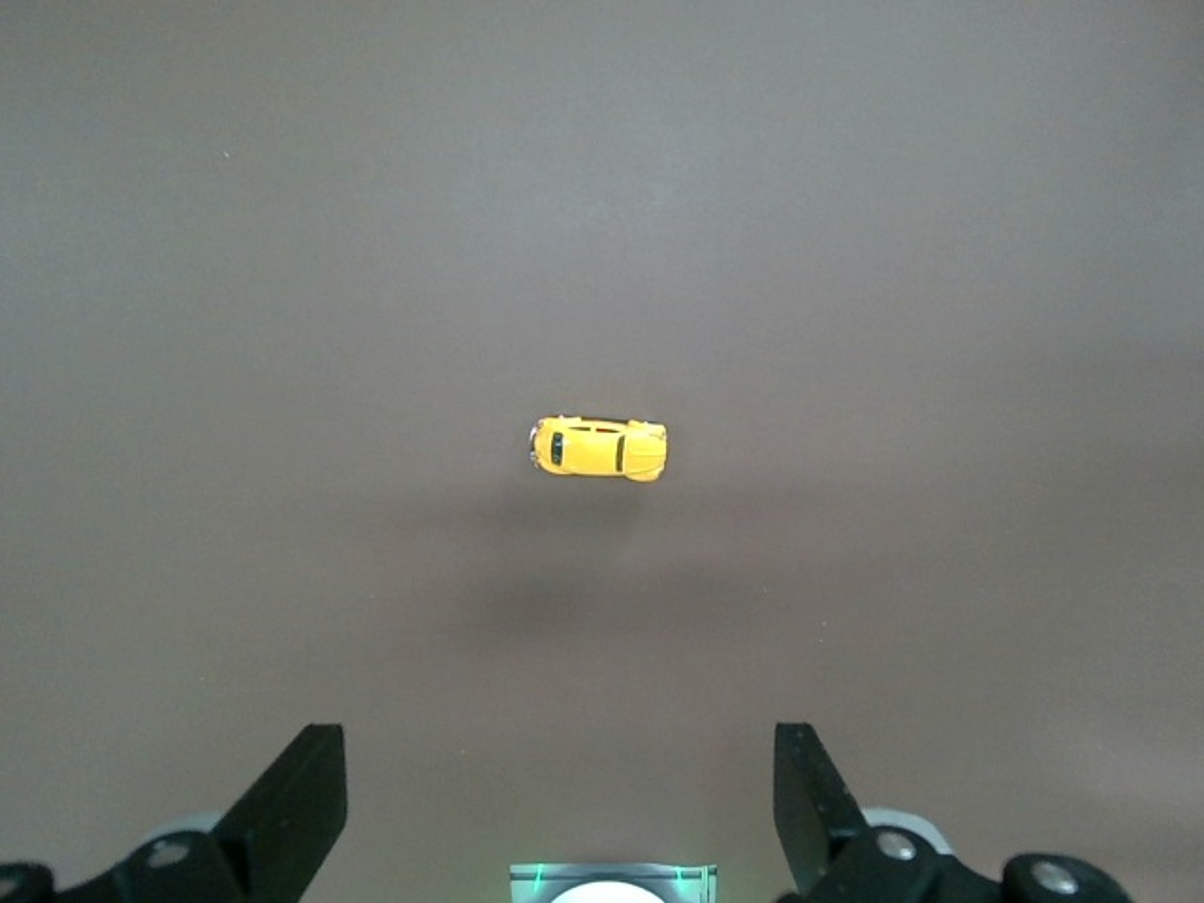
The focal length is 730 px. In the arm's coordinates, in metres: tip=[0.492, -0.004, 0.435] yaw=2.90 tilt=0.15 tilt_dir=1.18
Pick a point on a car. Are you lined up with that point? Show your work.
Car: at (599, 448)
Spot straight below the gripper: (606, 410)
Offset right in the picture ~ -0.005 m
Offset up in the picture ~ -0.024 m
Picture right, in the arm's axes = (cos(yaw), sin(yaw)) = (cos(2.90), sin(2.90)) = (-0.971, 0.239)
Picture up, in the arm's axes = (-sin(yaw), cos(yaw)) = (-0.239, -0.971)
Move = offset right * picture right + offset up * picture up = -0.005 * (-0.971, 0.239) + (-0.024) * (-0.239, -0.971) = (0.011, 0.022) m
New position = tip + move = (0.492, -0.004) + (0.011, 0.022) = (0.503, 0.018) m
Length of the move = sqrt(0.011**2 + 0.022**2) = 0.025 m
Lined up (within 0.02 m)? 0.025 >= 0.02, so no
